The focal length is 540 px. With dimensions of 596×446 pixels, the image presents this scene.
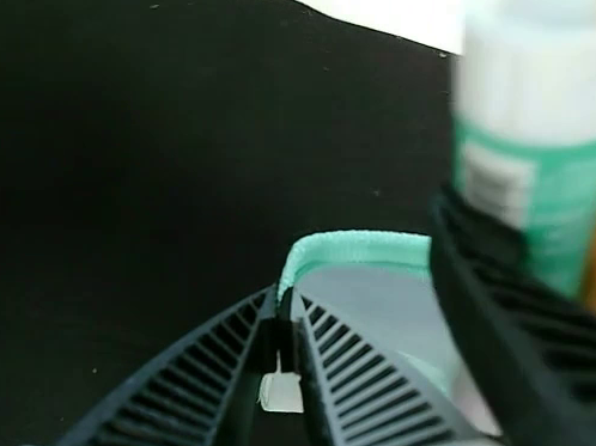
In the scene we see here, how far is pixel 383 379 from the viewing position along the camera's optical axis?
9.3 centimetres

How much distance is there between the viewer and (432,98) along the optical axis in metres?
0.334

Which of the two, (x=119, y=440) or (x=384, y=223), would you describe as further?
(x=384, y=223)

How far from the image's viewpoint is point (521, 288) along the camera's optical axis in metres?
0.092

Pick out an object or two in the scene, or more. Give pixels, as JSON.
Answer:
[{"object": "pouch", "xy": [354, 283]}]

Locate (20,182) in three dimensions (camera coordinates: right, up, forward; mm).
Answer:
(-147, 22, 296)

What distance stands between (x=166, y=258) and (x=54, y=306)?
0.195 ft

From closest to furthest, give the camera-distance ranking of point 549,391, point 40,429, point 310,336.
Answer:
point 549,391, point 310,336, point 40,429

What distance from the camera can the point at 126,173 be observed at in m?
0.303

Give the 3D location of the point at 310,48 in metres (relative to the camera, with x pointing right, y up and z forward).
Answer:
(0.008, 0.107, 0.331)

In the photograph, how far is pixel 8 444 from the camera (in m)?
0.267

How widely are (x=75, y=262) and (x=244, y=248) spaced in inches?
3.43

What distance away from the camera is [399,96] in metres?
0.331

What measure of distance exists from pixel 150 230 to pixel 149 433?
222 millimetres

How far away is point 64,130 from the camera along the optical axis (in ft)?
1.000

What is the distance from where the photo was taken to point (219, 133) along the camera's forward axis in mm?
313

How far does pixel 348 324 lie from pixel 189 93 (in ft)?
0.786

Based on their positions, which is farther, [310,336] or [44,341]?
[44,341]
